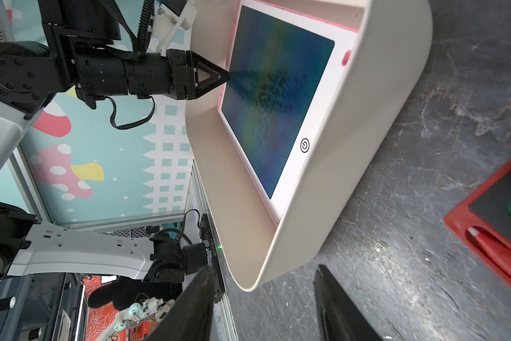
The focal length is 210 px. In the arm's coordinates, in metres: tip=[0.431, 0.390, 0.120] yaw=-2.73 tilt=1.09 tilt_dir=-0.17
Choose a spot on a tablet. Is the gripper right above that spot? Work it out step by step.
Tablet: at (289, 52)
Where the gripper would land: (389, 243)
Gap right in the picture ≈ -0.091 m
Gap up in the picture ≈ 0.169 m
Picture right, in the arm's axes = (cos(yaw), sin(yaw)) = (cos(-2.73), sin(-2.73)) = (-0.916, -0.400)
Picture up, in the arm's axes = (-sin(yaw), cos(yaw)) = (0.400, -0.916)
Move = gap right × picture right + gap up × picture up = -0.091 × (-0.916, -0.400) + 0.169 × (0.400, -0.916) = (0.151, -0.118) m
Target = tip + move = (0.431, 0.390) + (0.151, -0.118) = (0.582, 0.272) m
Distance to move = √(0.151² + (-0.118)²) = 0.192 m
Lined up (within 0.02 m)? 0.192 ≥ 0.02, so no
